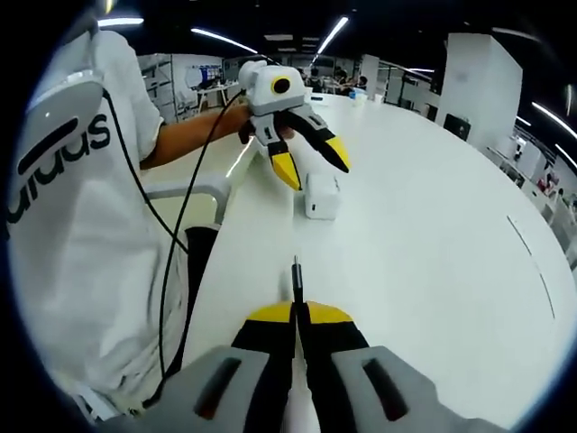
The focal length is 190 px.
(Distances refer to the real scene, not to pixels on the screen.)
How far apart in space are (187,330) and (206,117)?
37.6 cm

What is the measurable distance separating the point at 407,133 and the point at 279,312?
780mm

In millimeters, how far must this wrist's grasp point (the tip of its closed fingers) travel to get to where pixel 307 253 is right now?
57

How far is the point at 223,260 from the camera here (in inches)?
6.64

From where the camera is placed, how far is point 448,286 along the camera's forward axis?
0.147 m

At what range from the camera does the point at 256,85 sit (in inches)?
7.80

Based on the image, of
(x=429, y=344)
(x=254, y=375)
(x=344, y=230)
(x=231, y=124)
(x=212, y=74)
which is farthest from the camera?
(x=212, y=74)

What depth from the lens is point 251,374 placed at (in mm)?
46

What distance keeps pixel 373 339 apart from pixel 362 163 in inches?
11.85

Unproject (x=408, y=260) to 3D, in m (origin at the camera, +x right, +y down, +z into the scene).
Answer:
(0.116, 0.042, 0.175)

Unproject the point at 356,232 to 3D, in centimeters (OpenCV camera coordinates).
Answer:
(6.3, 1.3, 20.2)

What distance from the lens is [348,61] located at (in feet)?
14.955

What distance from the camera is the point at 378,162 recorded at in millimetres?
346

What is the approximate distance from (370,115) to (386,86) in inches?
257.17

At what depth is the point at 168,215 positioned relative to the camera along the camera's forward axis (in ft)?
1.255

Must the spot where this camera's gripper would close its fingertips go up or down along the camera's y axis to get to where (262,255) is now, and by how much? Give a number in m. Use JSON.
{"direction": "up", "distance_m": 0.022}

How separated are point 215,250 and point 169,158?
0.892ft

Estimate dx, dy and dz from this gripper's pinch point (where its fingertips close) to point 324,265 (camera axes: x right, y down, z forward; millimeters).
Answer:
(12, -14, 42)

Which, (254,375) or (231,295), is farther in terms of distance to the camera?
(231,295)

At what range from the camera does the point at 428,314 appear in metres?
0.128

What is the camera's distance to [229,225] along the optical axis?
0.202 m

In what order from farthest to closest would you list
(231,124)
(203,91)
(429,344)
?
(203,91)
(231,124)
(429,344)

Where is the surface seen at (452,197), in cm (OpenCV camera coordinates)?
(29.3, -4.5, 27.7)

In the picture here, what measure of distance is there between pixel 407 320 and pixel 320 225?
0.134m

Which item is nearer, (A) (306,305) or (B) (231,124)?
(A) (306,305)

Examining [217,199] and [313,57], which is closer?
[217,199]

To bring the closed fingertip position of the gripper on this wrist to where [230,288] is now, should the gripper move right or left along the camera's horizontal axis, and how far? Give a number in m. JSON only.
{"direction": "left", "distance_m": 0.070}
